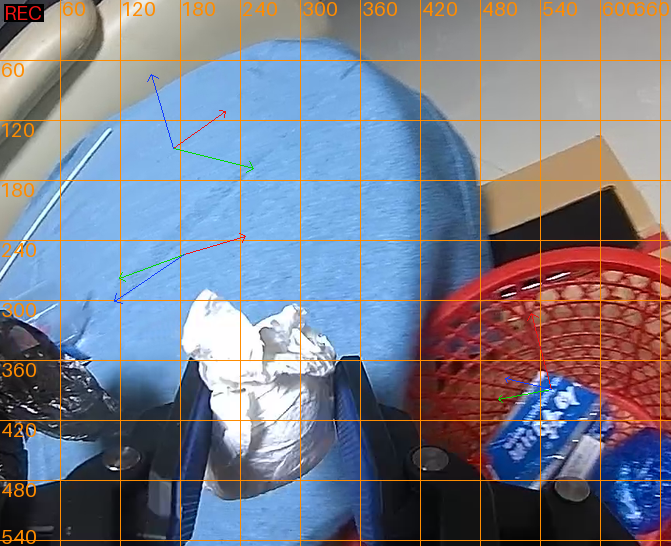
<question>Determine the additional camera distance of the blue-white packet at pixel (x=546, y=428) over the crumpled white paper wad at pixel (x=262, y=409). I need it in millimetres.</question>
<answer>192 millimeters</answer>
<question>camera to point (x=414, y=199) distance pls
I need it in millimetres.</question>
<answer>284 millimeters</answer>
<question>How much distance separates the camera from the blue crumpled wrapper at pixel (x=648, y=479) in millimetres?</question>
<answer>220 millimeters</answer>
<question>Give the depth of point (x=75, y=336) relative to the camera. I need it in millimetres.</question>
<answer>397 millimeters</answer>
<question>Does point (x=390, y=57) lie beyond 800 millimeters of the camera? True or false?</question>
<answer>true</answer>
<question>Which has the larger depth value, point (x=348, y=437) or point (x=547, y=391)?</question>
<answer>point (x=547, y=391)</answer>
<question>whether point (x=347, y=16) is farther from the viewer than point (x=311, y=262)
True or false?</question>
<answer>true</answer>
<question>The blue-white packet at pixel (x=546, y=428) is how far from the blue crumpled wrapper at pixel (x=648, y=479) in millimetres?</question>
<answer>88 millimeters</answer>
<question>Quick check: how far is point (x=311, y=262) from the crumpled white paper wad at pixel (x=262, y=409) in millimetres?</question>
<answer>196 millimeters</answer>
